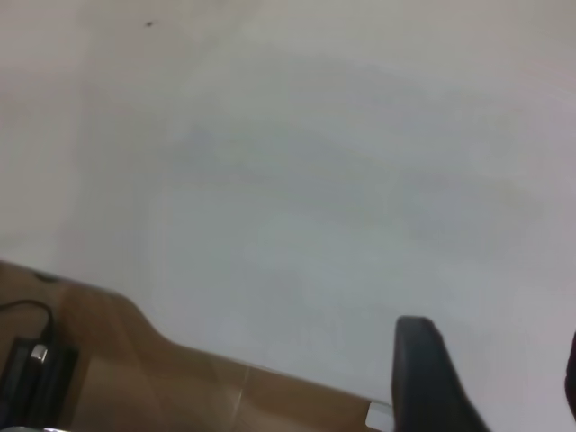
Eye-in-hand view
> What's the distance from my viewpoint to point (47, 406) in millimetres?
~1412 mm.
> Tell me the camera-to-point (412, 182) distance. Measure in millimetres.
~448 mm.
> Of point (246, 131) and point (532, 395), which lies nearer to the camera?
Point (532, 395).
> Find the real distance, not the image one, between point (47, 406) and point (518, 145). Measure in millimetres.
~1356 mm.
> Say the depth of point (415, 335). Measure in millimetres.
~112 mm.
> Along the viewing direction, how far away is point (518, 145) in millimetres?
~456 mm.
